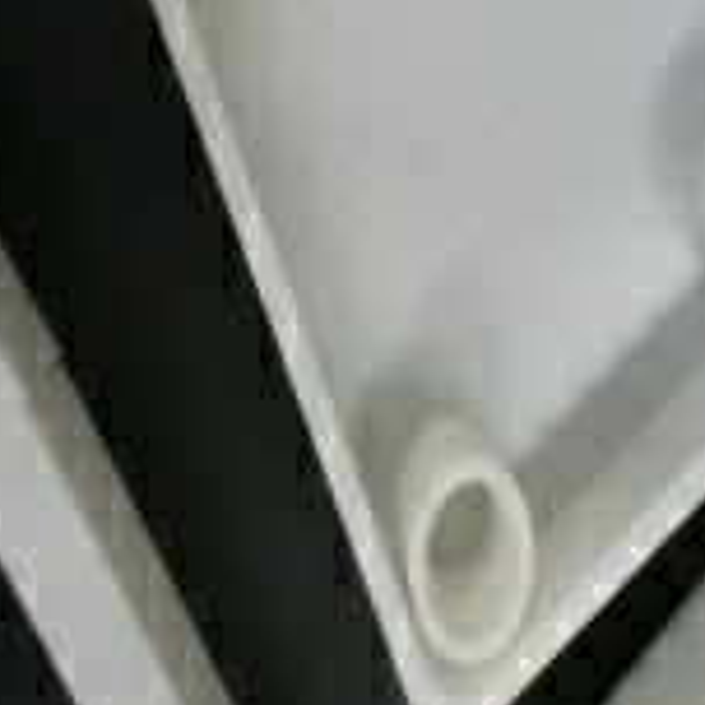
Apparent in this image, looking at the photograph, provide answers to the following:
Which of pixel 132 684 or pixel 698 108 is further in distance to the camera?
pixel 698 108

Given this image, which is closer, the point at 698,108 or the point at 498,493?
the point at 498,493

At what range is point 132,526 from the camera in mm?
201

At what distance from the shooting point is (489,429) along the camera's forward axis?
0.709 ft

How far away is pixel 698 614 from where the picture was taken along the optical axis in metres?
0.226

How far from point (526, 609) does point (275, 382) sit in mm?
78

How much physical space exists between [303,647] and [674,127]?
0.448 ft

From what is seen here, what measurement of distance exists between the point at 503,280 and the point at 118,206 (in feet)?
0.354

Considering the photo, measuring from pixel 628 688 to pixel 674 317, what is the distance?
6.6 cm

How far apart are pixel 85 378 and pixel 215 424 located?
1.42 inches

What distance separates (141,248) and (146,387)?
22mm

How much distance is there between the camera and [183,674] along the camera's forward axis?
0.193 m

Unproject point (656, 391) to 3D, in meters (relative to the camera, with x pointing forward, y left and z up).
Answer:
(0.217, -0.089, -0.007)

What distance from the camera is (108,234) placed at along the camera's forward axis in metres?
0.199

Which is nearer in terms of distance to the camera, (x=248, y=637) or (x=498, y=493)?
(x=498, y=493)

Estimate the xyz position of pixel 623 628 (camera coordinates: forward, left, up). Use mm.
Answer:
(229, -85, -49)

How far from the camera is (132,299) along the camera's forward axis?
7.93 inches

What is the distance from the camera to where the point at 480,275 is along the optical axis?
0.690 feet

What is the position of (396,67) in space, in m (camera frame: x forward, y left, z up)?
(0.201, -0.012, 0.044)

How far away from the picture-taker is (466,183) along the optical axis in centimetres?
20.7

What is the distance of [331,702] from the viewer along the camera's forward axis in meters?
0.222
